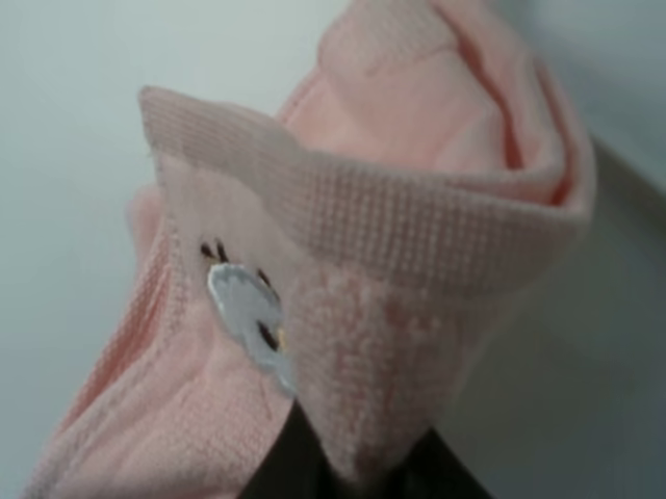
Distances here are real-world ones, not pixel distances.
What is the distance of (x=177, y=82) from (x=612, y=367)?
0.154 meters

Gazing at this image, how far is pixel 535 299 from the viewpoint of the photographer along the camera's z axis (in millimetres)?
166

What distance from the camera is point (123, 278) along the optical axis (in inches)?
8.53

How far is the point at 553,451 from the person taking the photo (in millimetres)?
165

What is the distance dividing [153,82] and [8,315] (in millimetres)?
104

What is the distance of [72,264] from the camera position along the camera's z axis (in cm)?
22.5

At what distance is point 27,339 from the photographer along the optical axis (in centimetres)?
23.4

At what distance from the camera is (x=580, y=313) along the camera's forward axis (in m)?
0.162

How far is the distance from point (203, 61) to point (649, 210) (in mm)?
137

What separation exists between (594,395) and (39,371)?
0.187 metres

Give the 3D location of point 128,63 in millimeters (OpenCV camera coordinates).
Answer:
(-69, -63, 214)

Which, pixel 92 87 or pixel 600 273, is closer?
pixel 600 273

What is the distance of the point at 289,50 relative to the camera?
19.0 cm

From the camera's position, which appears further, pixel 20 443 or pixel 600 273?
pixel 20 443

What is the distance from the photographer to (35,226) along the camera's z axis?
232 mm

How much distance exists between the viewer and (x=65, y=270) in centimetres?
22.7

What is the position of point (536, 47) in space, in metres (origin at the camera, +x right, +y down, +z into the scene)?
(0.052, -0.053, 0.166)

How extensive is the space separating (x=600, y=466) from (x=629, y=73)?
3.90 inches

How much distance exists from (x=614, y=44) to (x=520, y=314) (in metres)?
0.073

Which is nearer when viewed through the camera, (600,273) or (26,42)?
(600,273)

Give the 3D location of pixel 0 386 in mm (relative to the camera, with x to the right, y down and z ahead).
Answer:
(-125, 50, 239)
